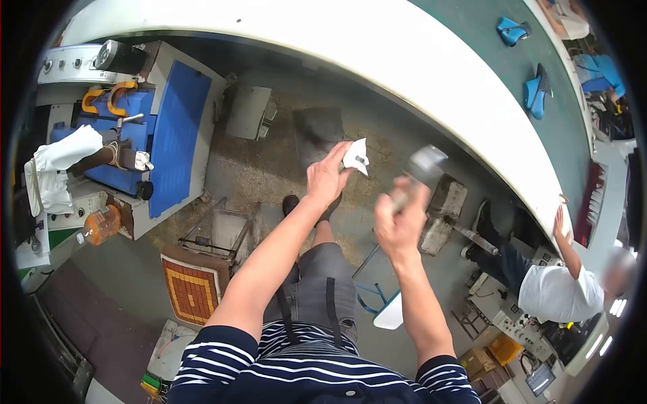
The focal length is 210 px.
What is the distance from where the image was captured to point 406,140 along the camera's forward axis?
1164mm

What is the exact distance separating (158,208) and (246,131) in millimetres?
524

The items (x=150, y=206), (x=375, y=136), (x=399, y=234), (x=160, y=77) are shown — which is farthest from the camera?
(x=375, y=136)

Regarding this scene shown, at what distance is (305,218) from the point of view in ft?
1.279

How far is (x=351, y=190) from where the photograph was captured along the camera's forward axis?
1194 millimetres

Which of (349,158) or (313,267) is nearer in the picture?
(349,158)

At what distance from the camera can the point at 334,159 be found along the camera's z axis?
0.424 metres

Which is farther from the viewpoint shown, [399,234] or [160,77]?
[160,77]

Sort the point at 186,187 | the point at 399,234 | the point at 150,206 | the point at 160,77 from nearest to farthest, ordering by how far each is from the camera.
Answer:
1. the point at 399,234
2. the point at 160,77
3. the point at 150,206
4. the point at 186,187

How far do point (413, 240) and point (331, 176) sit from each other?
212 mm

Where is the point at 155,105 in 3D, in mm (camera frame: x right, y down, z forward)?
(-533, -295, 424)

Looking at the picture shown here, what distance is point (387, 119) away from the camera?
1.097m

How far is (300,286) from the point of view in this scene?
628 millimetres

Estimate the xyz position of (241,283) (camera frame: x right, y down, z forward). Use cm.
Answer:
(-12.6, 12.1, 27.0)

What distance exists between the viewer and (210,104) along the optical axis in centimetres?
78.5

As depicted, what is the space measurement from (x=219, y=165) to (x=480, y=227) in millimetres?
1947

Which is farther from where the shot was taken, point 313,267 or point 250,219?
point 250,219

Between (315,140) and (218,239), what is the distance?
739 mm

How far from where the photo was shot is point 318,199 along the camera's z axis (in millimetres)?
415

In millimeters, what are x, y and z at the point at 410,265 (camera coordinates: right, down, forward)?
(132, 103, 300)

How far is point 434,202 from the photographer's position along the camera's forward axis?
1.265 m

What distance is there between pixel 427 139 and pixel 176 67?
1331 millimetres

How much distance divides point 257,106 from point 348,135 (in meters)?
0.518
